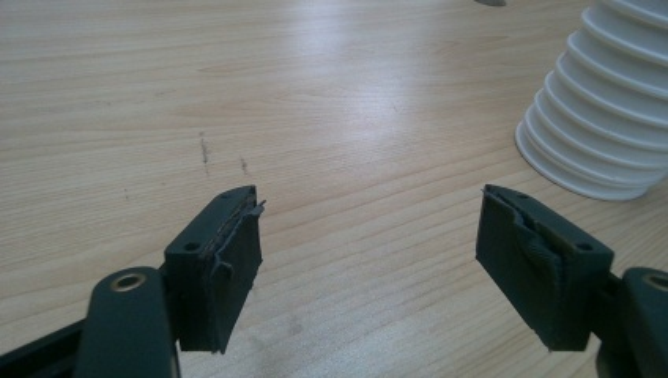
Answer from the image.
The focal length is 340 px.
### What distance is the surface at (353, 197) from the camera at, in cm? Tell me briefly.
19.3 cm, roughly.

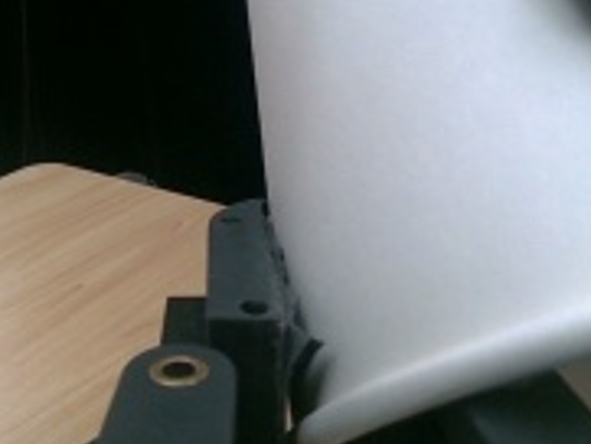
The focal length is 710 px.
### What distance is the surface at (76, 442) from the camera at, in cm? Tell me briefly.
28.8 cm, roughly.

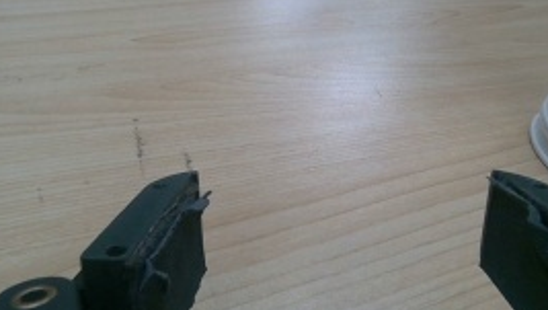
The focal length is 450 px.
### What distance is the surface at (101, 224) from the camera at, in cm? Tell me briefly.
18.1 cm, roughly.

